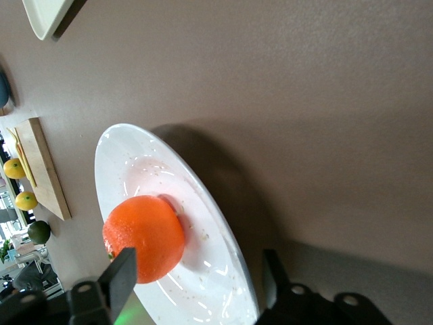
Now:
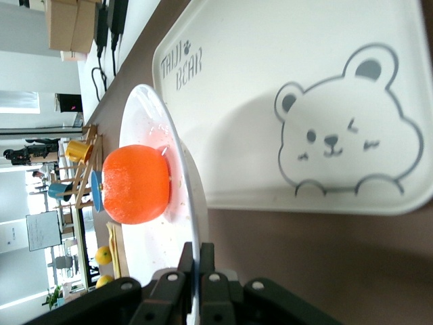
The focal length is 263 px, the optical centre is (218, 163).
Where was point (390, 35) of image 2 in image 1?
out of view
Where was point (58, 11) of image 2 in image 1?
out of view
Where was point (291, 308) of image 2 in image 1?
on the gripper
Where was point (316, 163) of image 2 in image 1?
out of view
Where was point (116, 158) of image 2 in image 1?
moved
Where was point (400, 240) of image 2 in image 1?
out of view
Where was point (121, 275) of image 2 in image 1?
[35, 181]
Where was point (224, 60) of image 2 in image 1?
out of view
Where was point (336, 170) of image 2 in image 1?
out of view
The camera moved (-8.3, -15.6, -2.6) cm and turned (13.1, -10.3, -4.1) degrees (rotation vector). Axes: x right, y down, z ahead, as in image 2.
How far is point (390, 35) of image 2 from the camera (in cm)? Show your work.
In image 1: out of view, so can't triangulate
Estimated depth ≈ 16.5 cm
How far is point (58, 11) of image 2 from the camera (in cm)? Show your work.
In image 1: out of view, so can't triangulate
Estimated depth ≈ 76.4 cm
